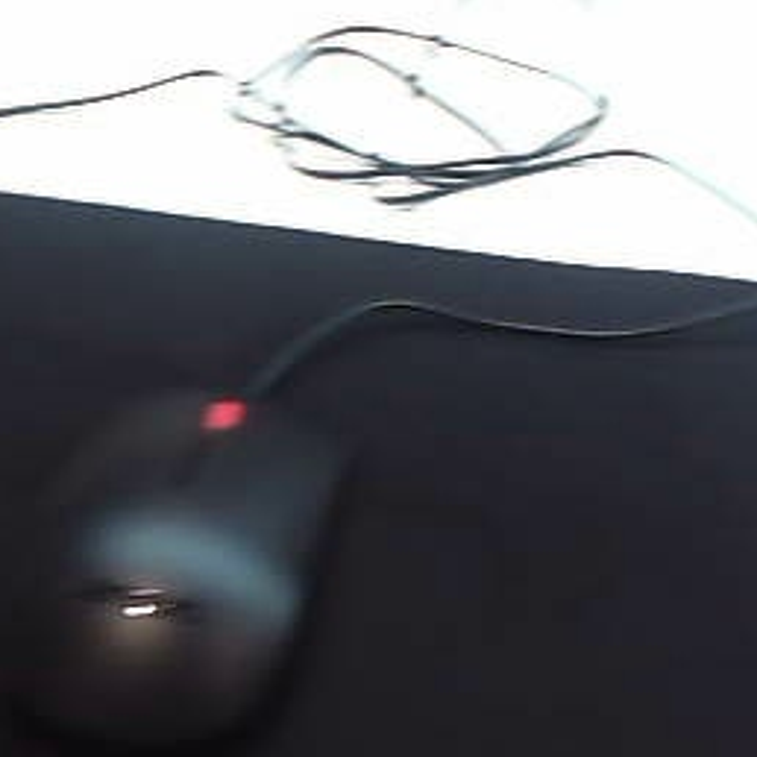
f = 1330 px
the mouse depth (from camera) - 0.252 meters.
width across the mouse - 0.054 meters.
